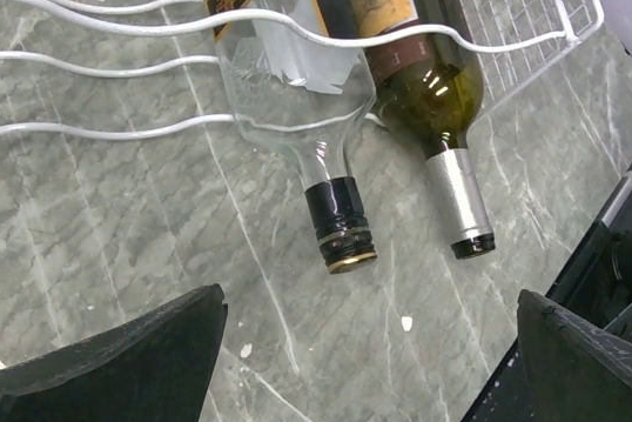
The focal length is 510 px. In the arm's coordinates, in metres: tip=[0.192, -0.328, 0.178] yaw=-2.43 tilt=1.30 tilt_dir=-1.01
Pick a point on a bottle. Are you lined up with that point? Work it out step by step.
Bottle: pixel (298, 85)
Spot straight below the gripper: (240, 364)
Error right in the picture ≈ -0.005 m, after correcting for the viewing angle (in raw pixels, the point is right of the landing spot)
Error up in the picture ≈ 0.129 m
Picture right, in the arm's axes = (cos(yaw), sin(yaw)) = (cos(-2.43), sin(-2.43)) = (-0.757, -0.653)
Picture up, in the arm's axes = (-sin(yaw), cos(yaw)) = (0.653, -0.757)
Move = error right × picture right + error up × picture up = -0.005 × (-0.757, -0.653) + 0.129 × (0.653, -0.757) = (0.088, -0.094) m
Goal = tip + move = (0.192, -0.328) + (0.088, -0.094) = (0.280, -0.422) m
Distance to move = √(0.088² + (-0.094)²) = 0.129 m
Lined up (within 0.02 m)? 0.129 ≥ 0.02, so no
